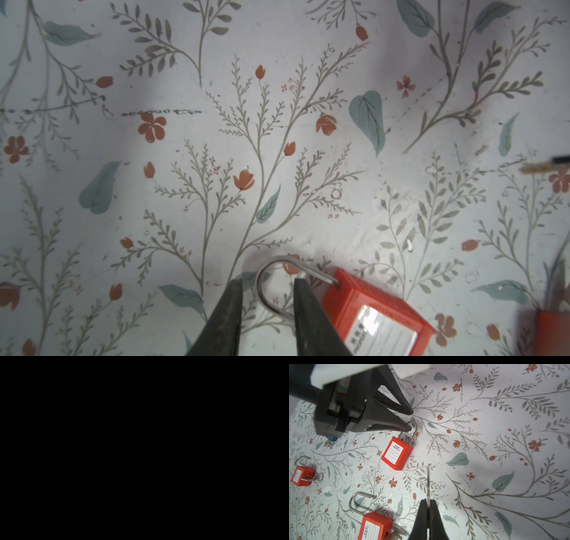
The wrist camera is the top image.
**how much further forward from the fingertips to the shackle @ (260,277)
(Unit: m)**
0.017 metres ahead.

